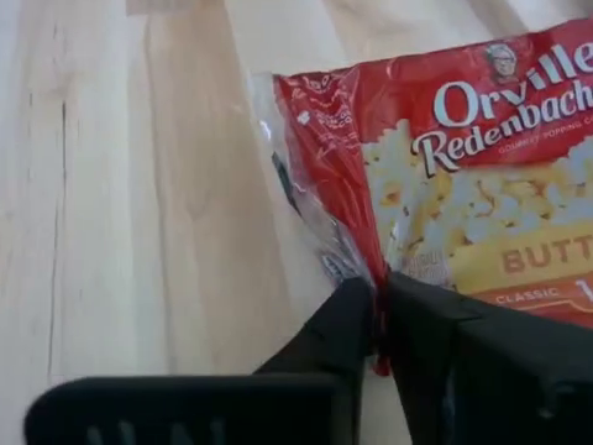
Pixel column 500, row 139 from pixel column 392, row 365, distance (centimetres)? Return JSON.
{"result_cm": 6.6}
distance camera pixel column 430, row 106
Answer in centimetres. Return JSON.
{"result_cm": 10.8}
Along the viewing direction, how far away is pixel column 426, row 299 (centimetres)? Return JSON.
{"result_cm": 7.3}
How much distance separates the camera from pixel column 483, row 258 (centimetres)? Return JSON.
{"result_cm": 10.0}
